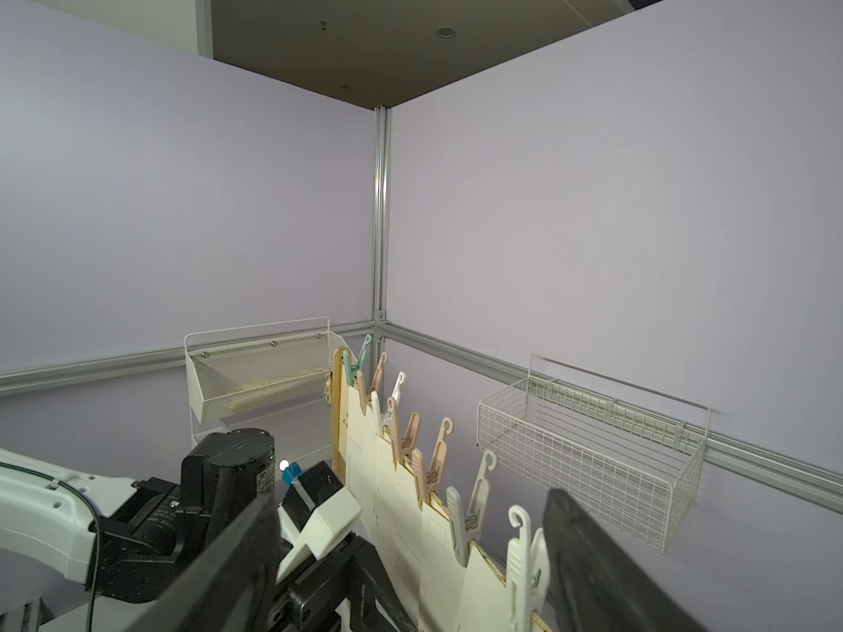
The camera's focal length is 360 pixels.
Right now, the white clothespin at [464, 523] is 18.5 cm from the gripper tips.
